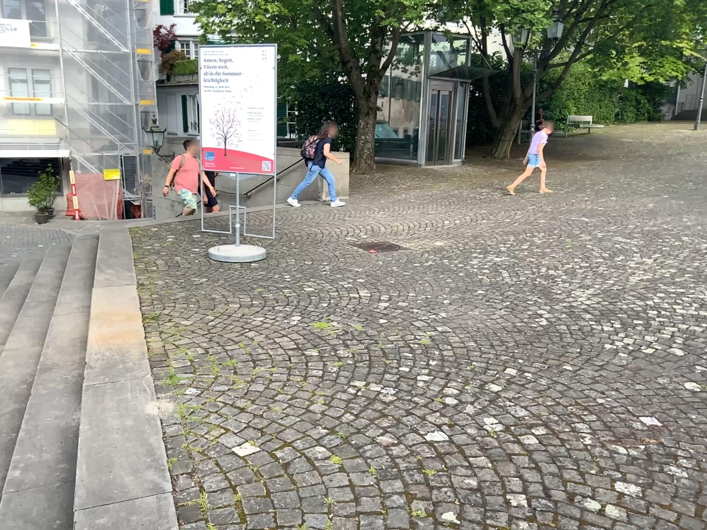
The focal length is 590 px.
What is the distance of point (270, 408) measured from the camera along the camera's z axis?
3100mm

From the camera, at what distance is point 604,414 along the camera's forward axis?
3148mm

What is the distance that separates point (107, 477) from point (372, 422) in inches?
49.5

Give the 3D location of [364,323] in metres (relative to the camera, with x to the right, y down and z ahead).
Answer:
(0.13, 0.45, 4.54)

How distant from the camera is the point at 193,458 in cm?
260

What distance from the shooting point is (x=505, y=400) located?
10.8ft

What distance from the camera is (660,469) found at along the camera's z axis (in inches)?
104

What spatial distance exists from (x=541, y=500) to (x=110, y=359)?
260cm

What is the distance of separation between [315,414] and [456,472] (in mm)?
822

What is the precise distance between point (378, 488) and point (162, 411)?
1227mm

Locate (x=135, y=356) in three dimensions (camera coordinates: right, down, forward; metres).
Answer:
(-1.34, 0.57, 3.71)

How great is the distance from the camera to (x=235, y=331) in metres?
4.25

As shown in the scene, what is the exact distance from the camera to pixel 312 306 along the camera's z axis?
4.89m

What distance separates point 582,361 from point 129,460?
283cm

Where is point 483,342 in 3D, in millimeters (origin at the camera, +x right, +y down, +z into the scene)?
(971, 552, 4215)

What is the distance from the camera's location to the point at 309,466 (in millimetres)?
2586

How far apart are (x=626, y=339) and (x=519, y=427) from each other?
1.73m

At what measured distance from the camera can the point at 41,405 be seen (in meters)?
3.35
